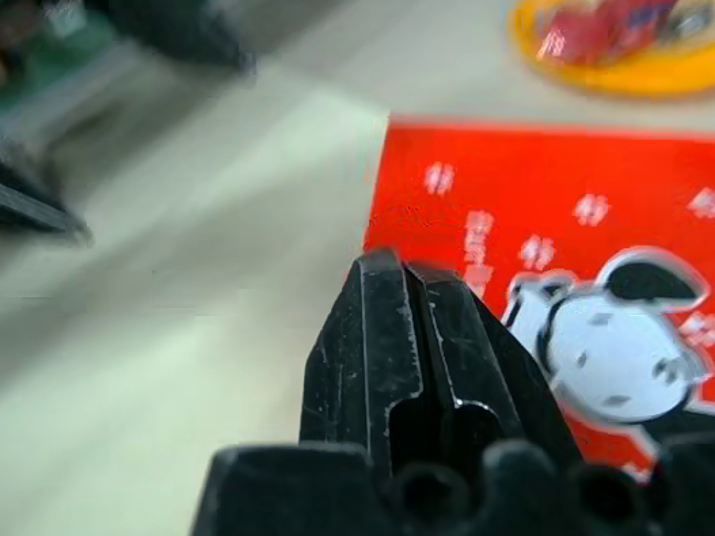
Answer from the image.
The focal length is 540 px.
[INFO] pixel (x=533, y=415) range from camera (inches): 2.4
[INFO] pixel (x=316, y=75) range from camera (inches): 17.8
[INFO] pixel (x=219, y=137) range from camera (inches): 16.3
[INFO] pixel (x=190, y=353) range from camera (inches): 11.2
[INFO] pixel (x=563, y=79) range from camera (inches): 15.7
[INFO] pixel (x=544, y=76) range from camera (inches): 16.4
